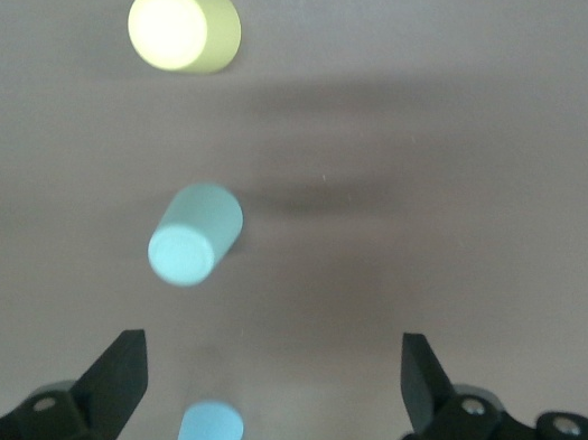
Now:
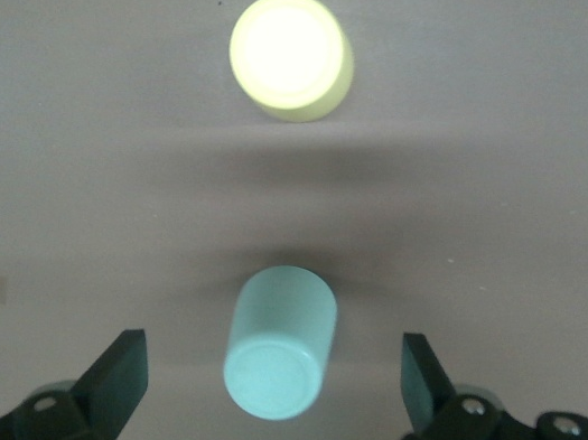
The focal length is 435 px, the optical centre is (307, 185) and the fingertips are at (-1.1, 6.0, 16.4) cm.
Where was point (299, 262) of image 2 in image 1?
[213, 180]
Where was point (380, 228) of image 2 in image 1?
[270, 155]
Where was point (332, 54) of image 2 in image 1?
[197, 30]
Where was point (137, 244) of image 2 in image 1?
[91, 169]
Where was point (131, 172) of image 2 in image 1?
[80, 114]
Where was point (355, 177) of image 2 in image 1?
[248, 116]
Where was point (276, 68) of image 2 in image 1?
[160, 41]
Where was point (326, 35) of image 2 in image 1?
[191, 17]
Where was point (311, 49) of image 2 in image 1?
[183, 27]
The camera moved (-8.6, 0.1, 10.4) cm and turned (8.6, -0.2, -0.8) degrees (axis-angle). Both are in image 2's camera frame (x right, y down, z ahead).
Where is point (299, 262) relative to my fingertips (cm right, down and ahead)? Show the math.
In image 1: (213, 180)
Lens distortion: small
Without the rotation = (213, 180) rotated by (-8.6, 0.2, 0.8) degrees = (213, 244)
Disparity in x = 213 - 299 = -86 px
Pixels from centre = 213 - 307 = -94 px
Depth = (focal length * move right - pixels from centre * move ahead) / disparity = (435 * (-8.6) - (-94) * 10.4) / (-86) = (-3741 - (-977.6)) / (-86) = -2763.4 / (-86) = 32.1 cm
Right of the camera = (x - centre x) * depth / focal length = (299 - 307) * 32.1 / 435 = -0.6 cm
Down from the camera = (y - centre y) * depth / focal length = (262 - 185) * 32.1 / 435 = 5.7 cm
Offset = (right, down, depth) - fingertips = (-0.6, 5.7, 32.1) - (-1.1, 6.0, 16.4) = (0.5, -0.3, 15.7) cm
Between the fingers? no
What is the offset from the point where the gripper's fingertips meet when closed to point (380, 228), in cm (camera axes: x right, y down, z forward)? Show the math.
In image 1: (270, 155)
Lens distortion: small
Without the rotation = (270, 155) rotated by (-8.6, 0.2, 0.8) degrees = (271, 220)
Disparity in x = 271 - 380 = -109 px
Pixels from centre = 271 - 307 = -36 px
Depth = (focal length * move right - pixels from centre * move ahead) / disparity = (435 * (-8.6) - (-36) * 10.4) / (-109) = (-3741 - (-374.4)) / (-109) = -3366.6 / (-109) = 30.9 cm
Right of the camera = (x - centre x) * depth / focal length = (380 - 307) * 30.9 / 435 = 5.2 cm
Down from the camera = (y - centre y) * depth / focal length = (228 - 185) * 30.9 / 435 = 3.1 cm
Offset = (right, down, depth) - fingertips = (5.2, 3.1, 30.9) - (-1.1, 6.0, 16.4) = (6.3, -2.9, 14.5) cm
Between the fingers? no
